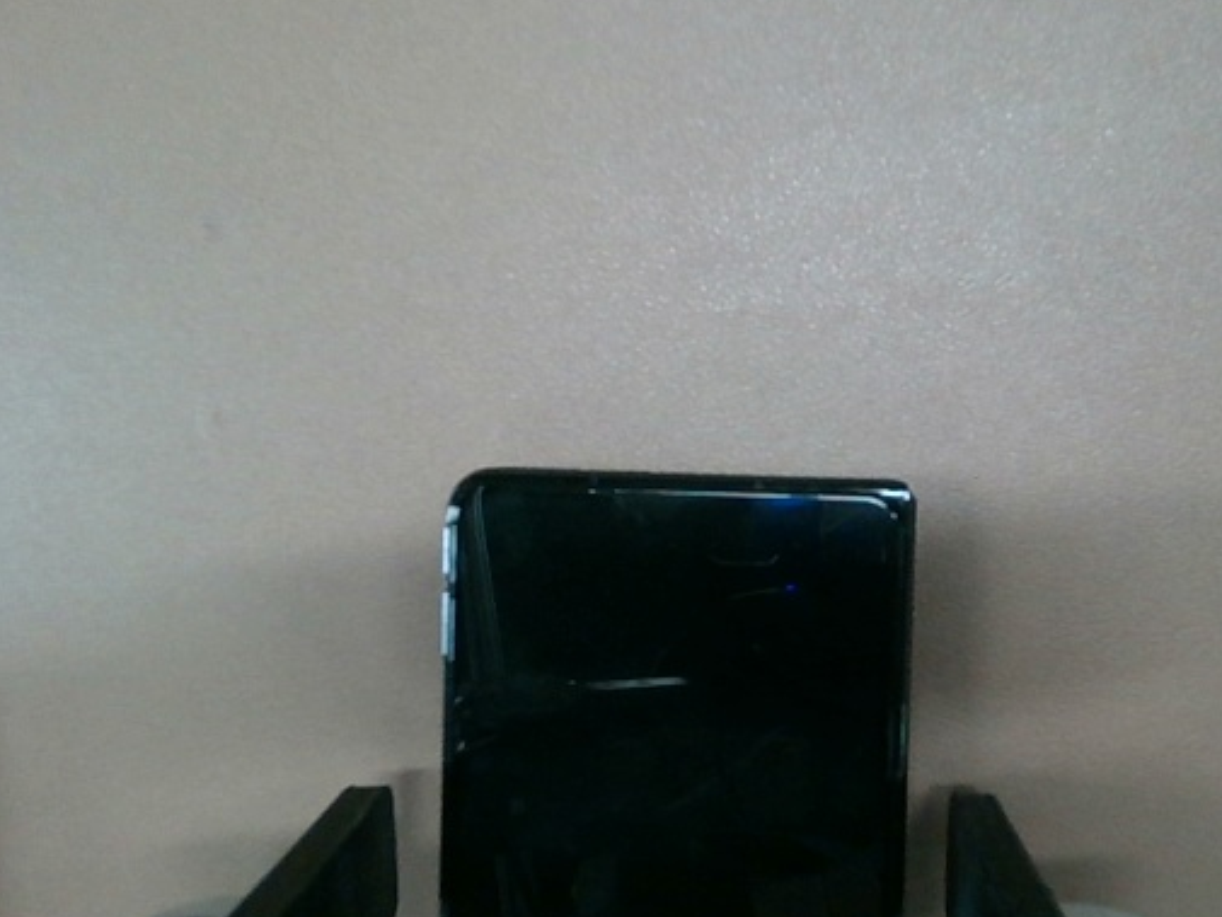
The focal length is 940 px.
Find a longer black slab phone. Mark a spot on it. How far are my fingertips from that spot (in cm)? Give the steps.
Where the fingertips would meet: at (674, 812), depth: about 16.4 cm
Longer black slab phone: at (673, 702), depth: about 13.9 cm
Ahead = object depth - fingertip depth = 13.9 - 16.4 = -2.5 cm
Right of the fingertips: about 0.1 cm
Down from the fingertips: about -2.6 cm
Straight-line distance = sqrt(ahead^2 + right^2 + down^2) = sqrt((-2.5)^2 + 0.1^2 + (-2.6)^2) = 3.6 cm
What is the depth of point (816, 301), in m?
0.15
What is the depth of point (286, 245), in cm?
15.2
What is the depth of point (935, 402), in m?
0.15
